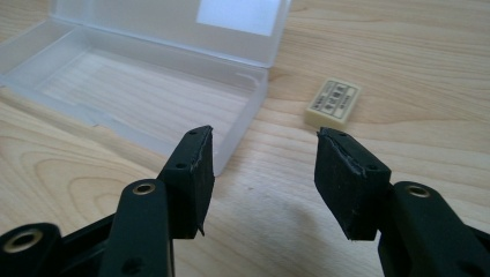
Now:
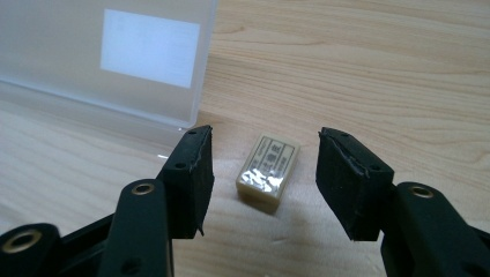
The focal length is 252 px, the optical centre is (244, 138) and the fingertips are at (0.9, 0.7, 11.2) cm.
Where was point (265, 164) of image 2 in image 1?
[331, 99]
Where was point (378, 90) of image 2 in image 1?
[435, 57]
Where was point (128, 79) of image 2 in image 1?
[219, 29]
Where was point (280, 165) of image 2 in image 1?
[344, 100]
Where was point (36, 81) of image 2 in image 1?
[144, 32]
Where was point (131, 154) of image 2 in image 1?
[215, 92]
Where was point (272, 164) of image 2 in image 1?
[337, 99]
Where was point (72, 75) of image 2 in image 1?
[172, 27]
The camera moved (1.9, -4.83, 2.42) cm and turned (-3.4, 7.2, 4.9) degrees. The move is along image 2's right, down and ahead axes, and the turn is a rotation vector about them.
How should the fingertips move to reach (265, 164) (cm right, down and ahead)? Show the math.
In image 1: (331, 99)
Lens distortion: small
Corrected for the turn = (331, 99) rotated by (3.4, -7.2, -4.9) degrees = (294, 79)
Shift in y = 79 - 164 = -85 px
Pixels from centre = 79 - 138 = -59 px
Depth = (focal length * move down - pixels from centre * move ahead) / shift = (252 * (-4.83) - (-59) * 2.42) / (-85) = (-1217.16 - (-142.78)) / (-85) = -1074.38 / (-85) = 12.6 cm
Right of the camera = (x - centre x) * depth / focal length = (265 - 244) * 12.6 / 252 = 1.0 cm
Down from the camera = (y - centre y) * depth / focal length = (164 - 138) * 12.6 / 252 = 1.3 cm
From the fingertips = (right, down, depth) - fingertips = (1.0, 1.3, 12.6) - (0.9, 0.7, 11.2) = (0.1, 0.6, 1.4) cm
Would the fingertips close on that exact spot? maybe
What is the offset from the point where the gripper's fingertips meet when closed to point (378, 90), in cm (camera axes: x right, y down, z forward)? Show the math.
In image 1: (435, 57)
Lens distortion: small
Corrected for the turn = (435, 57) rotated by (3.4, -7.2, -4.9) degrees = (385, 33)
Shift in y = 33 - 90 = -57 px
Pixels from centre = 33 - 138 = -105 px
Depth = (focal length * move down - pixels from centre * move ahead) / shift = (252 * (-4.83) - (-105) * 2.42) / (-57) = (-1217.16 - (-254.1)) / (-57) = -963.06 / (-57) = 16.9 cm
Right of the camera = (x - centre x) * depth / focal length = (378 - 244) * 16.9 / 252 = 9.0 cm
Down from the camera = (y - centre y) * depth / focal length = (90 - 138) * 16.9 / 252 = -3.2 cm
From the fingertips = (right, down, depth) - fingertips = (9.0, -3.2, 16.9) - (0.9, 0.7, 11.2) = (8.1, -3.9, 5.7) cm
Would the fingertips close on that exact spot? no
